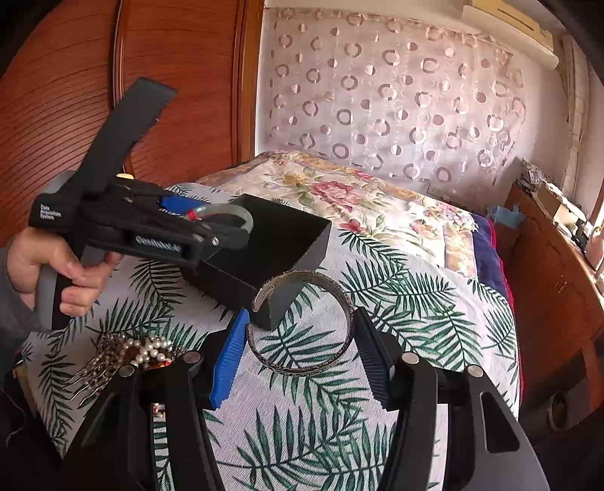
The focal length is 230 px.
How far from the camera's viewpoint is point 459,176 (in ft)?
5.106

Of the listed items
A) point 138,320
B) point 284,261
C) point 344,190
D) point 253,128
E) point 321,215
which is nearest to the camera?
point 138,320

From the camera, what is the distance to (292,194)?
1041mm

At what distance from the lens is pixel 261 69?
1.710m

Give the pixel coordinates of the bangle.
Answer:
(238, 213)

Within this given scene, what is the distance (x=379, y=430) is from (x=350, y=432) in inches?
1.02

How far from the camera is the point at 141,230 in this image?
9.9 cm

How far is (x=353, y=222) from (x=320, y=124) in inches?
56.26

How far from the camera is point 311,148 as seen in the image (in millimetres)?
2046

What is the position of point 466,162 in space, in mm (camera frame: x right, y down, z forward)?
(1370, -764, 1461)

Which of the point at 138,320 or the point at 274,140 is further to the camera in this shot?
the point at 274,140

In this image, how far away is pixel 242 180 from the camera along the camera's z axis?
102.9cm

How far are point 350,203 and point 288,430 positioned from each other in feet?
3.286

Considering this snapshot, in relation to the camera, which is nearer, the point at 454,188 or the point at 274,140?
the point at 454,188

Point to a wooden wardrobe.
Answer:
[76, 94]

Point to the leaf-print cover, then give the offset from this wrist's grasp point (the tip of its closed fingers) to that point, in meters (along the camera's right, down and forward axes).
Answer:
(396, 302), offset (0.111, 0.019, 0.123)

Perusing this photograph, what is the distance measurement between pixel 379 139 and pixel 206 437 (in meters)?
2.104

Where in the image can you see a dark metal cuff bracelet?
(340, 293)

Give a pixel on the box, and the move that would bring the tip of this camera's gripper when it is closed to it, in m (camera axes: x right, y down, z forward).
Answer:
(295, 234), offset (-0.009, -0.061, 0.155)

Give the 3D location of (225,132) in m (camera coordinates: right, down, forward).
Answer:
(-0.434, -0.705, 1.162)

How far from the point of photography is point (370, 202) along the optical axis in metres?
1.077

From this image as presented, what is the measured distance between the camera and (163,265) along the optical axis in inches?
10.65
